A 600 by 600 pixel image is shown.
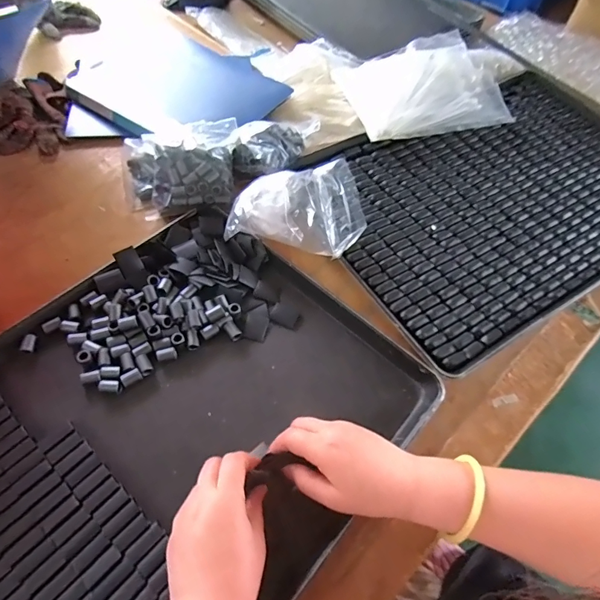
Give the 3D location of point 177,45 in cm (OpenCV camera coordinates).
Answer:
(-24.5, -50.8, 81.9)

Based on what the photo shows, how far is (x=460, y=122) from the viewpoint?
669 mm

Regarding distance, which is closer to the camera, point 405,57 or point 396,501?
point 396,501

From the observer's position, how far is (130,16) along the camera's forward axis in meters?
0.919

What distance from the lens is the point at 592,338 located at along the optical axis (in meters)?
0.541

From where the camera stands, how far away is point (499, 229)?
1.942 ft

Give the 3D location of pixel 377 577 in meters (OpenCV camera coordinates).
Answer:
(0.071, 0.254, 0.375)

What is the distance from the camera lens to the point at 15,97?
0.675 meters

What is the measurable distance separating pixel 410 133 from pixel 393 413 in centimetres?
43.6

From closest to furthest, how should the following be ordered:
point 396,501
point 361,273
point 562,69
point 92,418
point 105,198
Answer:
point 396,501 → point 92,418 → point 361,273 → point 105,198 → point 562,69

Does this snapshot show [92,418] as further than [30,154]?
No

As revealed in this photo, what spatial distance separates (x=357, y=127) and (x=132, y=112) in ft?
1.223

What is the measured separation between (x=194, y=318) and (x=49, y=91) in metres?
0.546

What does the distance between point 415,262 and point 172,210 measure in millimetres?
342

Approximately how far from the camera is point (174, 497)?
0.383 metres

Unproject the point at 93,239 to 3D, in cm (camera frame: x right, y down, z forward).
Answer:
(-28.2, -8.3, 56.1)

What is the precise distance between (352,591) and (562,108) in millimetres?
852

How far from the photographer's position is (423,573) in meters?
0.482

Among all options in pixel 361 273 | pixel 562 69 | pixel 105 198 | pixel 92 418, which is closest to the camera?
pixel 92 418

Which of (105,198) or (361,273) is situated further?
(105,198)

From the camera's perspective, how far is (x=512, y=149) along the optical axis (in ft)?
2.251

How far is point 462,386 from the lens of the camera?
471 mm

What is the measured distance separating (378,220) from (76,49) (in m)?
0.725
